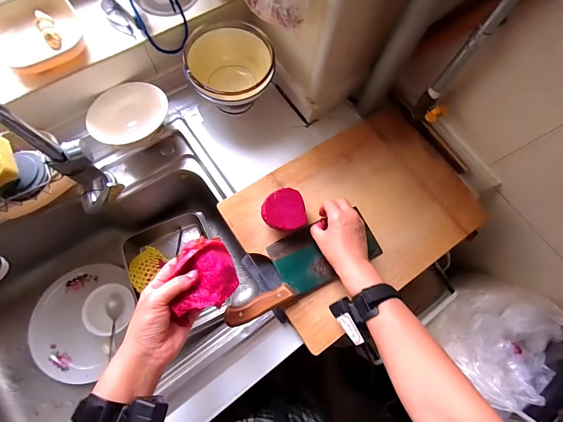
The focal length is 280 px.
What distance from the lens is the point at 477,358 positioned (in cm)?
54.1

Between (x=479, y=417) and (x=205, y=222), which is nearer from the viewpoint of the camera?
(x=479, y=417)

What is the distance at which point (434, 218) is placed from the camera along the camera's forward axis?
1.802 ft

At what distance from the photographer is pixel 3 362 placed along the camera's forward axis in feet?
2.03

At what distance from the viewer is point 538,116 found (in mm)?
483

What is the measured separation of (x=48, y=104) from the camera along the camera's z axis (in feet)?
1.66

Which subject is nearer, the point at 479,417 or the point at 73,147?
the point at 479,417

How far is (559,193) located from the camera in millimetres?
540

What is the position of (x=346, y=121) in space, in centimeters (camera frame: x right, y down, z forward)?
(14.7, -20.2, 63.6)

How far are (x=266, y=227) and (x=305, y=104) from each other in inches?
11.31

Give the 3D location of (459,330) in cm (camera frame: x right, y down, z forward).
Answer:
(37.7, 25.3, 59.8)

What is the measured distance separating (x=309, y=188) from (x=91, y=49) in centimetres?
46.5

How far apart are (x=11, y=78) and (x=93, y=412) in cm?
59.1

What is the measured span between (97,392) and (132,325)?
2.72 inches

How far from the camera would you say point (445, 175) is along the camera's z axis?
22.70 inches

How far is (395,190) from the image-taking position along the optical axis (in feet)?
1.84

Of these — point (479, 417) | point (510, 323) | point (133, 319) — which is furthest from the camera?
point (510, 323)

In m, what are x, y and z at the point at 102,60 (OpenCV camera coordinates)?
(-0.331, -0.279, 0.520)

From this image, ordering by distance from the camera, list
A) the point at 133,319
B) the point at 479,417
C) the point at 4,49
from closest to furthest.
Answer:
1. the point at 479,417
2. the point at 133,319
3. the point at 4,49

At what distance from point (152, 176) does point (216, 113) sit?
0.20 metres

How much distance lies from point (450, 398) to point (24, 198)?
0.61 m

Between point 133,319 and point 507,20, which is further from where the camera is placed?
point 507,20

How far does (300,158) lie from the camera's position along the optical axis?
0.56 m
